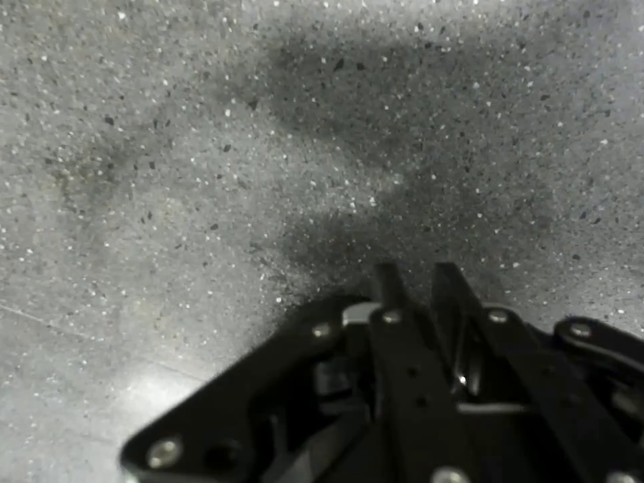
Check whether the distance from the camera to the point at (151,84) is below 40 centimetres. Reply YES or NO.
YES
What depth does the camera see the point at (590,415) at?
approx. 8.4 centimetres
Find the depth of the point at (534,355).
approx. 10.2 centimetres
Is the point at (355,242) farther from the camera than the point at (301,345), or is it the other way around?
the point at (355,242)
